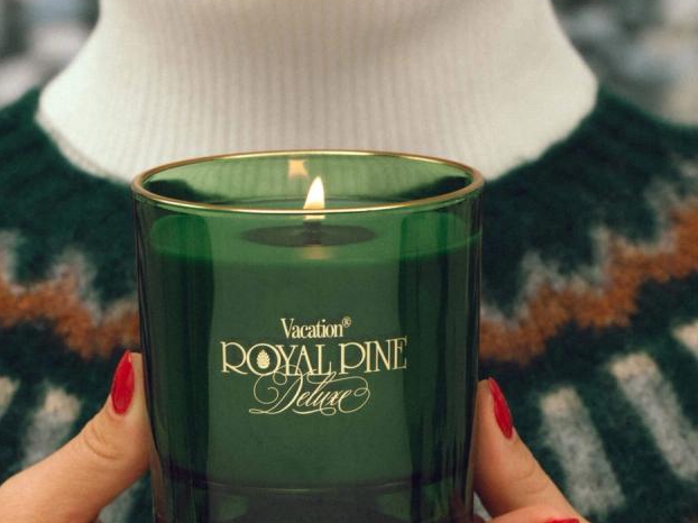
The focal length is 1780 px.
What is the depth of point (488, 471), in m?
0.49
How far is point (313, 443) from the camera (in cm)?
40.8
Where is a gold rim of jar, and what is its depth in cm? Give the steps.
Position in the image: (302, 212)
Edges: (130, 185), (480, 182)
Size in the image = sqrt((480 - 130)**2 + (185 - 182)**2) = 350 px
Real size ~ 8.3 cm
Depth = focal length * real size / size in the image = 1780 * 8.3 / 350 = 42.2 cm
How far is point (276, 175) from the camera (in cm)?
44.6
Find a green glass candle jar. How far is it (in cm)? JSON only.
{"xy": [310, 359], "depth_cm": 39.8}
